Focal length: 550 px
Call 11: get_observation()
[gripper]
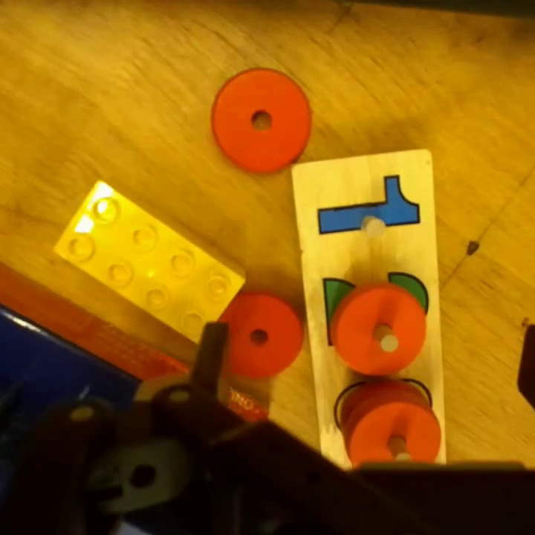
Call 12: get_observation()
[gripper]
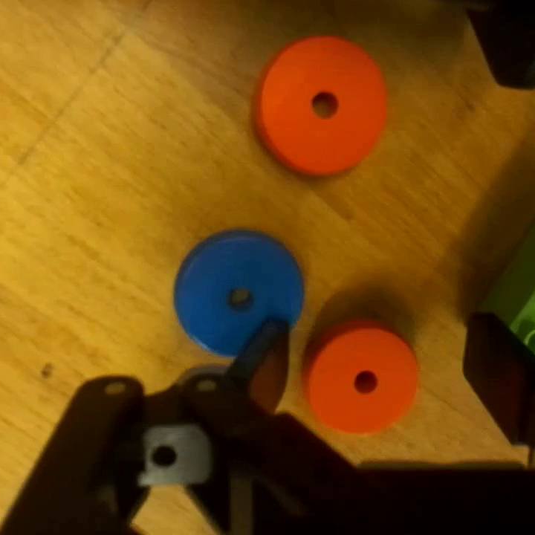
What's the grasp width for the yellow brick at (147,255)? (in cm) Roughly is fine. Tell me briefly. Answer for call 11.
About 3 cm across.

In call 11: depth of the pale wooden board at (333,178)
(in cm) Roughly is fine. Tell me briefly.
20 cm.

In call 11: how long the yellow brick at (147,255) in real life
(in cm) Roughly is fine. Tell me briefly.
About 6 cm, I think.

